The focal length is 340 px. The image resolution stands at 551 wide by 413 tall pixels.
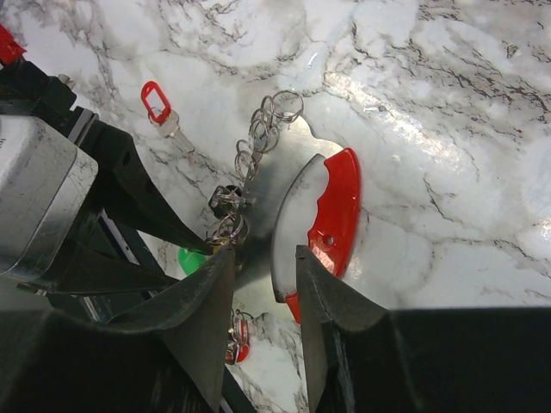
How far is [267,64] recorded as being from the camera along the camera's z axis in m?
0.254

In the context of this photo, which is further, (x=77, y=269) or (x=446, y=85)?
(x=446, y=85)

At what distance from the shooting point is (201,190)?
0.920 feet

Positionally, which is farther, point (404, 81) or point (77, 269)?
point (404, 81)

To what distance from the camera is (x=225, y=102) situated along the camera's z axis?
0.272m

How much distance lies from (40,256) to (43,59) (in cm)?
42.6

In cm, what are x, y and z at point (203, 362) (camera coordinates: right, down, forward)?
(-1.9, 4.0, 8.8)

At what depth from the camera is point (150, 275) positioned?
7.81 inches

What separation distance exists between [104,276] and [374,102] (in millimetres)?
183

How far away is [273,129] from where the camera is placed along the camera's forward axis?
0.248 meters

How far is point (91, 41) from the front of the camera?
37.5 centimetres

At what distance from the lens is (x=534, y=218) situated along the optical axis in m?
0.167

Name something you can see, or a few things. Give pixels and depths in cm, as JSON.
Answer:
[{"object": "loose red-tagged key", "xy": [157, 102], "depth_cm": 31.3}]

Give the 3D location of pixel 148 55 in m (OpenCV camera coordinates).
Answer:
(-0.125, -0.148, 0.324)

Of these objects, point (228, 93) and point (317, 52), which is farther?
point (228, 93)

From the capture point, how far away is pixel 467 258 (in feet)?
0.595

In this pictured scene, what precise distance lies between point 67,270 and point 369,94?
19.1cm

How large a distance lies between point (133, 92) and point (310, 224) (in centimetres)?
23.3
